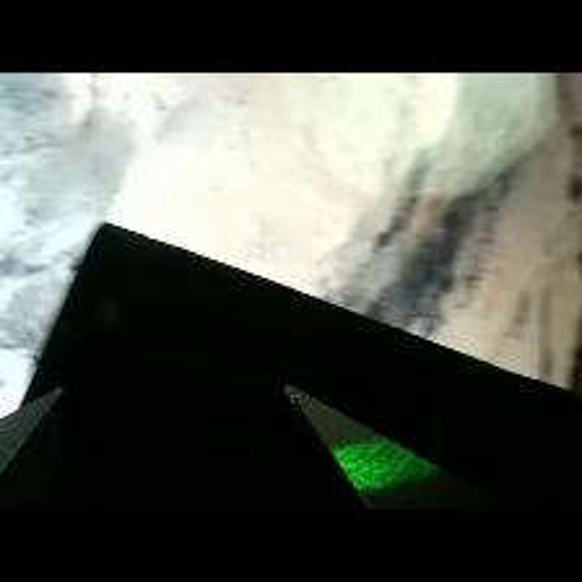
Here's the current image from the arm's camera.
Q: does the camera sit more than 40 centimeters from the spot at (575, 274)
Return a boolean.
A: false
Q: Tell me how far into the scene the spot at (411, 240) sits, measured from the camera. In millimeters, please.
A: 298
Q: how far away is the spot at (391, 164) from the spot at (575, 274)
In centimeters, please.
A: 12.7
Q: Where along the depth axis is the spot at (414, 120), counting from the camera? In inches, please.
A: 11.7
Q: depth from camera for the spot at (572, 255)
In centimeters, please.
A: 33.7
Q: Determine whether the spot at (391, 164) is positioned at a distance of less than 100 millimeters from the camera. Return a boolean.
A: false
